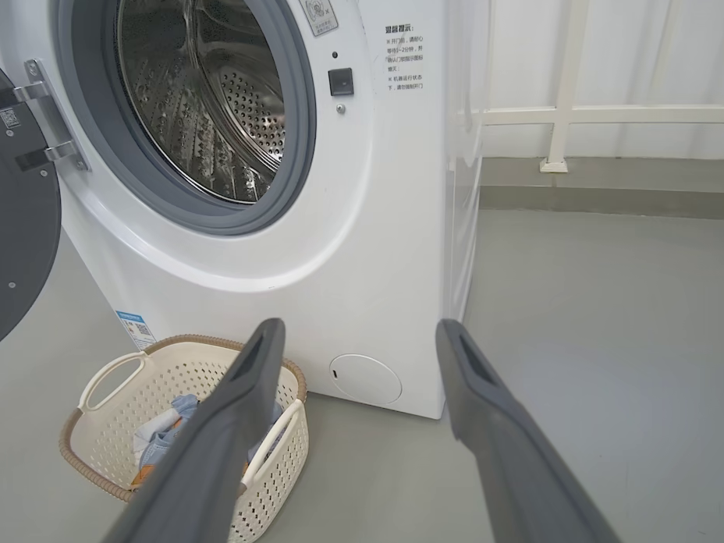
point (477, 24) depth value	16.7 inches
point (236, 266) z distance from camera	20.1 inches
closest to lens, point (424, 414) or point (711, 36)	point (424, 414)
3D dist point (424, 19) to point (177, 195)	14.9 inches
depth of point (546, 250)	35.4 inches
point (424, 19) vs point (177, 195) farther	point (177, 195)
